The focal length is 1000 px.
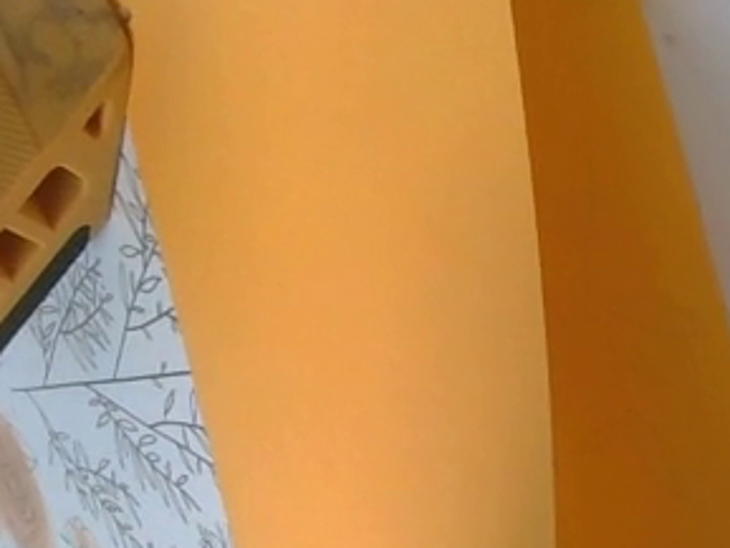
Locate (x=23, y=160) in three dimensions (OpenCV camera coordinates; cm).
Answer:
(-4.9, -1.6, 15.5)

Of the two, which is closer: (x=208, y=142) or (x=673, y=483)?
(x=673, y=483)

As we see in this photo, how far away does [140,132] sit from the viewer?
0.16m

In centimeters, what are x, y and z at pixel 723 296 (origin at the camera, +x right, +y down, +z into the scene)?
(3.2, 0.2, 8.6)

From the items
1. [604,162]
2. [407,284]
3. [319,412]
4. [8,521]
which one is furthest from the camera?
[8,521]

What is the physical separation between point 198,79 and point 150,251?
39mm

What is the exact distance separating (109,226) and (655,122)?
0.388 ft

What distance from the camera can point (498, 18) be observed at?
95 millimetres

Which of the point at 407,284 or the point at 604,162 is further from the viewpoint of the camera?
the point at 407,284

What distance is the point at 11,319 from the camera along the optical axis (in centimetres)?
17.9

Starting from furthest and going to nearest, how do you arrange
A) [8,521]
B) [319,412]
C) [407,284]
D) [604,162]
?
[8,521]
[319,412]
[407,284]
[604,162]

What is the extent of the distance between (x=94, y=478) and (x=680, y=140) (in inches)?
6.78

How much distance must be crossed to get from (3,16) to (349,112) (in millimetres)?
69

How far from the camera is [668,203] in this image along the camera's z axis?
0.290 feet

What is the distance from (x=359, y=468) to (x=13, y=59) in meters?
0.08

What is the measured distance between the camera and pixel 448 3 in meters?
0.10

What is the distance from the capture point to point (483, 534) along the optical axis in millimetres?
113

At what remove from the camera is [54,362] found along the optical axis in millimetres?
224

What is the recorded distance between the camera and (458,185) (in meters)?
0.10

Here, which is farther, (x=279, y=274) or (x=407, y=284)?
(x=279, y=274)

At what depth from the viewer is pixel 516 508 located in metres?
0.11

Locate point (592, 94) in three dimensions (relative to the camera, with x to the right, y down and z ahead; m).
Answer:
(0.021, -0.016, 0.091)
